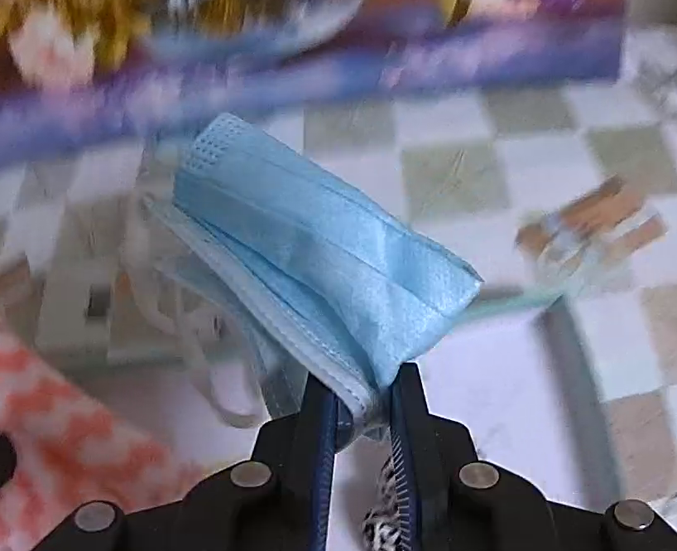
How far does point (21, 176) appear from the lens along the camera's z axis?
0.400 meters

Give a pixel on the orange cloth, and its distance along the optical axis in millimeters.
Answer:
(34, 430), 140 millimeters

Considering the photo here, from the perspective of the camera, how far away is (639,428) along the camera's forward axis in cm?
23.2

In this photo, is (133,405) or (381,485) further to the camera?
(133,405)

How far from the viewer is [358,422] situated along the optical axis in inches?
4.49

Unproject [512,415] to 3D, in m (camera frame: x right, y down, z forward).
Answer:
(0.090, 0.074, 0.247)

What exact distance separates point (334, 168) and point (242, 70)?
0.103 meters

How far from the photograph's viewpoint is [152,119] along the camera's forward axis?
37.3 centimetres

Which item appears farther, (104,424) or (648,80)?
(648,80)

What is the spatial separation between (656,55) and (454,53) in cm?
19.8

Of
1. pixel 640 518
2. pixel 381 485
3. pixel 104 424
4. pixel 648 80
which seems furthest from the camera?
pixel 648 80

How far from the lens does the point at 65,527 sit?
0.062 meters

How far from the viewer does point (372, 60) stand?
34.0 centimetres

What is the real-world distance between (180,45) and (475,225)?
242mm

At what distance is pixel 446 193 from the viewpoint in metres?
0.316

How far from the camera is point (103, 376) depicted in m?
0.295

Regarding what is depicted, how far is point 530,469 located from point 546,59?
283 millimetres

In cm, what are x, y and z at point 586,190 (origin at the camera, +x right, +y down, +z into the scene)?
(16.1, -5.4, 30.0)

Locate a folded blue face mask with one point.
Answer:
[324, 248]
